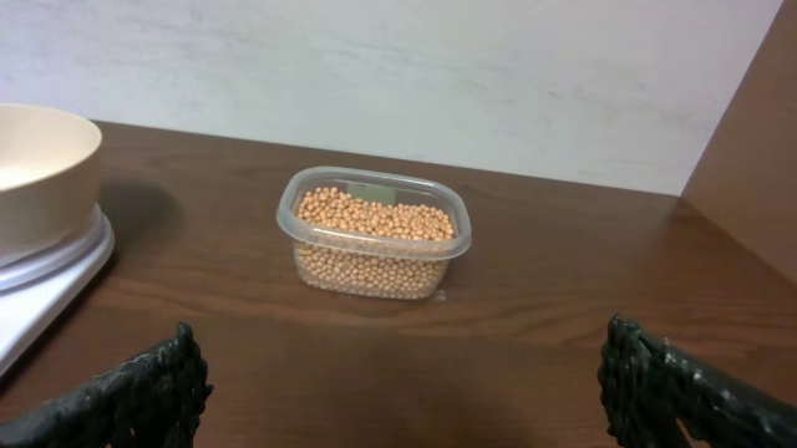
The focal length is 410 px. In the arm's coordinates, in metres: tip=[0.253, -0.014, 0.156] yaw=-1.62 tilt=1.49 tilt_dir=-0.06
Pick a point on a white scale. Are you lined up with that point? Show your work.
White scale: at (42, 279)
Going straight down, the gripper lands: below the picture
Offset right in the picture: about -0.230 m
Offset up in the picture: about 0.156 m
Picture right, in the arm's axes = (cos(yaw), sin(yaw)) = (cos(-1.62), sin(-1.62)) = (-0.049, -0.999)
Picture up, in the arm's axes = (-sin(yaw), cos(yaw)) = (0.999, -0.049)
Move = offset right * picture right + offset up * picture up = -0.230 * (-0.049, -0.999) + 0.156 * (0.999, -0.049) = (0.167, 0.222) m
Target = tip + move = (0.253, -0.014) + (0.167, 0.222) = (0.420, 0.208) m
Distance to move = sqrt(0.167^2 + 0.222^2) = 0.278 m
Lined up (within 0.02 m)? 0.278 >= 0.02, so no
